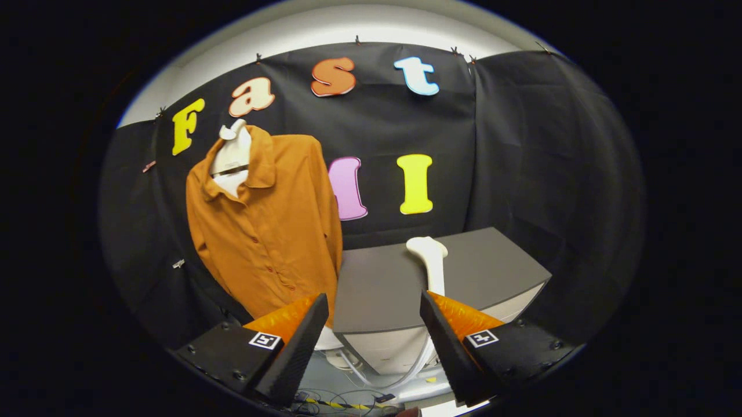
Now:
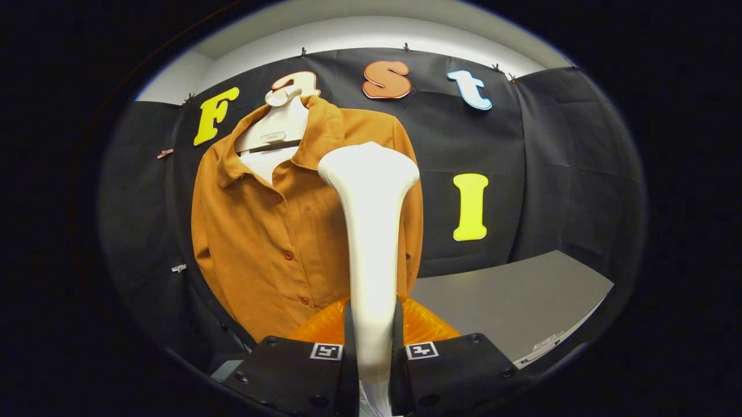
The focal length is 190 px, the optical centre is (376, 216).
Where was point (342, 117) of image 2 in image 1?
[273, 145]
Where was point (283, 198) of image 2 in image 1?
[245, 205]
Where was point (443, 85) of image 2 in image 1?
[389, 75]
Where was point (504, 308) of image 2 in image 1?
[412, 275]
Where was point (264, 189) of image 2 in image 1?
[233, 201]
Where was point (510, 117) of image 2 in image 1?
[461, 98]
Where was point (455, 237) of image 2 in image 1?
[402, 211]
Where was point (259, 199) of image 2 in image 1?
[231, 207]
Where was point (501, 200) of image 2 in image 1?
[447, 176]
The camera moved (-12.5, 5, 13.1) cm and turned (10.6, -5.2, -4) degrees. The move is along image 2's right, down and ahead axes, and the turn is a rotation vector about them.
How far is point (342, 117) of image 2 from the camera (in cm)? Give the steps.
In image 1: (273, 145)
Lens distortion: too large to triangulate
Depth by eye ≈ 24.4 cm
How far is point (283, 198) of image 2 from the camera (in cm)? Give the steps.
In image 1: (245, 205)
Lens distortion: too large to triangulate
Depth by eye ≈ 23.9 cm
